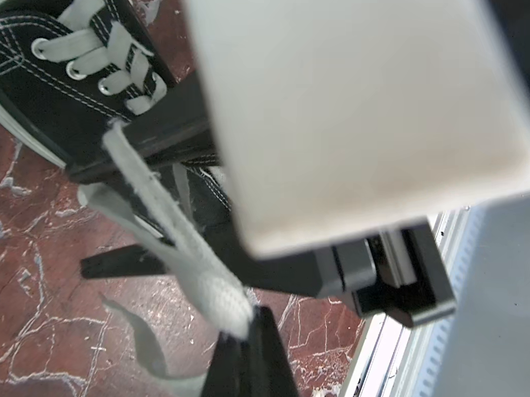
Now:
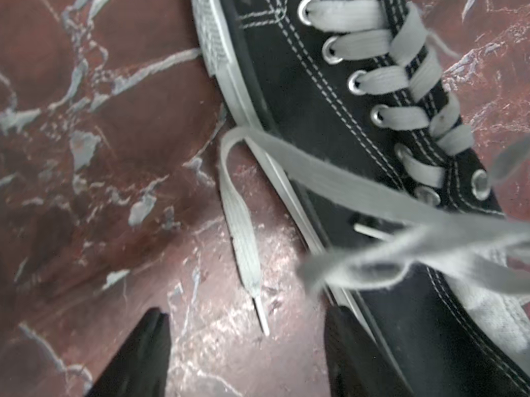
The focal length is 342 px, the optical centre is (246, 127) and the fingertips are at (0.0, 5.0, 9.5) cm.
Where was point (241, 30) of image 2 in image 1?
out of view
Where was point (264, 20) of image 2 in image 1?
[7, 67]
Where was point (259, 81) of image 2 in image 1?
[23, 112]
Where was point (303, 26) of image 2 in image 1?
[42, 61]
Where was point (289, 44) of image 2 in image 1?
[37, 77]
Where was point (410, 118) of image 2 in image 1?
[141, 104]
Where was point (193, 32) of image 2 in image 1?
out of view
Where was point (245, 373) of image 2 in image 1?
[102, 307]
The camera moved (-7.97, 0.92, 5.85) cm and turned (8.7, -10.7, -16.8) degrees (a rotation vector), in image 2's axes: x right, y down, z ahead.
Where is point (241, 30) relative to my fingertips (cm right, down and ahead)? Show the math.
Match in image 1: out of view, so can't triangulate
Depth by eye ≈ 12.6 cm
Right of the camera ≈ -0.2 cm
Down from the camera ≈ -3.4 cm
Offset = (right, down, depth) - fingertips = (-0.2, -3.4, 12.6) - (0.0, 5.0, 9.5) = (-0.2, -8.4, 3.1) cm
Would the fingertips close on that exact spot? no
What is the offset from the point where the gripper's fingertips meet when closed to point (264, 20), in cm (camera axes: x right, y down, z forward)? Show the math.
Match in image 1: (7, 67)
Lens distortion: small
Without the rotation = (7, 67) rotated by (-8.7, 10.7, 16.8) degrees = (112, 72)
Parallax in x = 112 - 264 = -152 px
Pixels from centre = 112 - 246 = -134 px
Depth = (focal length * move right - pixels from centre * move ahead) / parallax = (342 * (-7.97) - (-134) * 5.85) / (-152) = (-2725.74 - (-783.9)) / (-152) = -1941.84 / (-152) = 12.8 cm
Right of the camera ≈ 0.7 cm
Down from the camera ≈ -3.8 cm
Offset = (right, down, depth) - fingertips = (0.7, -3.8, 12.8) - (0.0, 5.0, 9.5) = (0.7, -8.8, 3.3) cm
Would the fingertips close on that exact spot? no
